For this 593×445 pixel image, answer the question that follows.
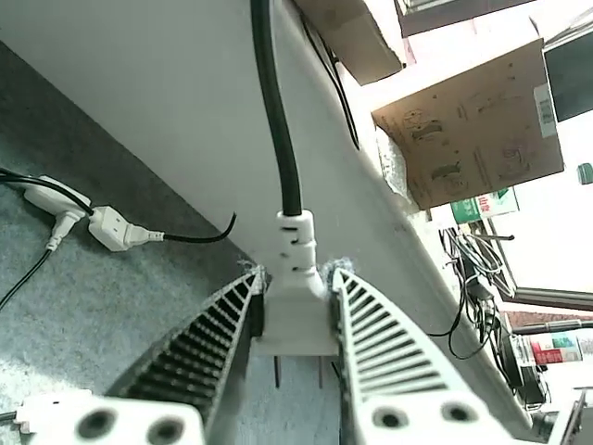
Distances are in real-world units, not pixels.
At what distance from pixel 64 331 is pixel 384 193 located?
36.9cm

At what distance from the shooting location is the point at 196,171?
1.757 feet

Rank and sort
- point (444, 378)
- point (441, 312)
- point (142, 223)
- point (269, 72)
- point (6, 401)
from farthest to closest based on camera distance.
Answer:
1. point (441, 312)
2. point (142, 223)
3. point (6, 401)
4. point (269, 72)
5. point (444, 378)

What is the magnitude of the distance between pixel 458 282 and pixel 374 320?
26.70 inches

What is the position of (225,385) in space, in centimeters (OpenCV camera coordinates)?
(-1.5, 3.4, 8.8)

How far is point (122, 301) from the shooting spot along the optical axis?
1.455ft

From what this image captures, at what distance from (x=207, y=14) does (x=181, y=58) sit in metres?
0.056

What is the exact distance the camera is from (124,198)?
484 mm

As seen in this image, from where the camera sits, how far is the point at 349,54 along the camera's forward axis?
425mm

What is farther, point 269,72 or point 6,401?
point 6,401

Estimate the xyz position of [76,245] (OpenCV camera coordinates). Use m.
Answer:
(-0.218, 0.022, 0.417)

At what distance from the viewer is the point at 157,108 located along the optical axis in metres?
0.469

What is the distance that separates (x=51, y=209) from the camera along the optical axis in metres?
0.392

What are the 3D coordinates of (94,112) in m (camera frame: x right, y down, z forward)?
(-0.227, -0.124, 0.474)

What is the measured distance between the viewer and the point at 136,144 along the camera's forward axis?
19.90 inches

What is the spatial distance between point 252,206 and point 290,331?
1.547 ft

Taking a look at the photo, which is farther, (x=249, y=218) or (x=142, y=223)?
(x=249, y=218)

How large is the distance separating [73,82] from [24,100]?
0.053 meters

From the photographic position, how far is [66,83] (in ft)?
1.467

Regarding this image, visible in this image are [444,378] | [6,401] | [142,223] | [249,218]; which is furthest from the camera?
[249,218]

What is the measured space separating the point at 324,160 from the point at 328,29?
14.7 cm

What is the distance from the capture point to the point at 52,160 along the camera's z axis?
42.1 centimetres

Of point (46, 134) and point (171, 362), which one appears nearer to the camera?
point (171, 362)
